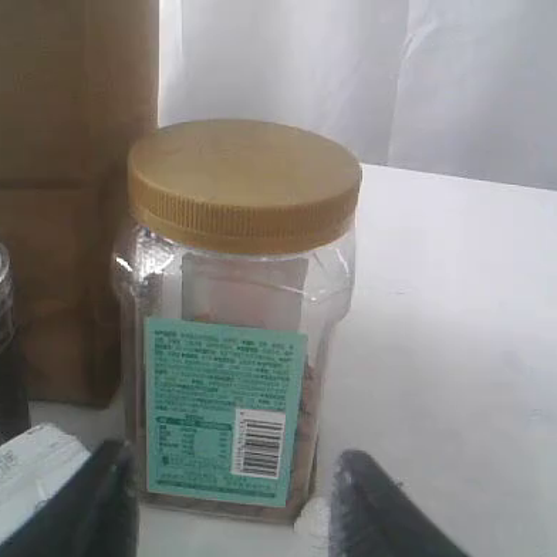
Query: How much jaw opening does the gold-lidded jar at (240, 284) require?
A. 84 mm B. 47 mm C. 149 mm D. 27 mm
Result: A. 84 mm
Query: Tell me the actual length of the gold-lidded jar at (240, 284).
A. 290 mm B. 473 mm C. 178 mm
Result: C. 178 mm
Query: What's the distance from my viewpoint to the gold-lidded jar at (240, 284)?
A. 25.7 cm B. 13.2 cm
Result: A. 25.7 cm
